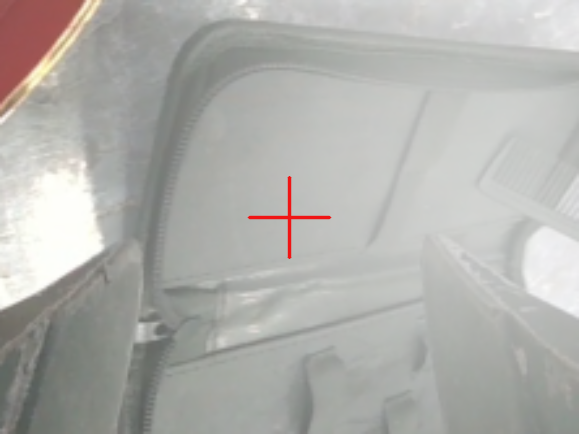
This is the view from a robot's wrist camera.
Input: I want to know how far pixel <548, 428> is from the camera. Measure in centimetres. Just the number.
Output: 7.9
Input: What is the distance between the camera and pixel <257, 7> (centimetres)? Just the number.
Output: 21.3
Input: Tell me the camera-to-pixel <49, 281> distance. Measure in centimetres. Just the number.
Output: 19.8
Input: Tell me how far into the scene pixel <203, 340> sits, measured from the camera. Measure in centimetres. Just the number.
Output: 22.6
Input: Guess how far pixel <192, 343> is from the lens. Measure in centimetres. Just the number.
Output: 22.3
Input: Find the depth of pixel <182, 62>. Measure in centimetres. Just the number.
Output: 17.3
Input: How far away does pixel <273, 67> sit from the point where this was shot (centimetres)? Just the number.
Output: 18.6
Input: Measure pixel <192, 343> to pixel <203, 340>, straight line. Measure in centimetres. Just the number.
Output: 0.5
